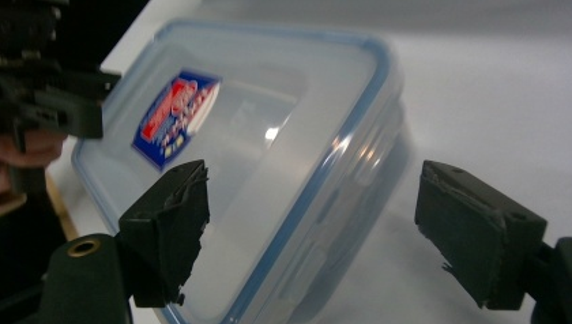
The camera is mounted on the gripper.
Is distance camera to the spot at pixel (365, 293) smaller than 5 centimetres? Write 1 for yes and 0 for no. 0
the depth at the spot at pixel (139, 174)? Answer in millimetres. 143
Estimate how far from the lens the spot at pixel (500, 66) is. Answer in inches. 5.7
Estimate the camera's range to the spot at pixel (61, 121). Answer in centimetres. 18.0
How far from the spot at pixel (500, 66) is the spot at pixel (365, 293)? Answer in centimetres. 12.9
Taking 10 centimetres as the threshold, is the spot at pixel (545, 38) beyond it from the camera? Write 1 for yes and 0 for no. 1
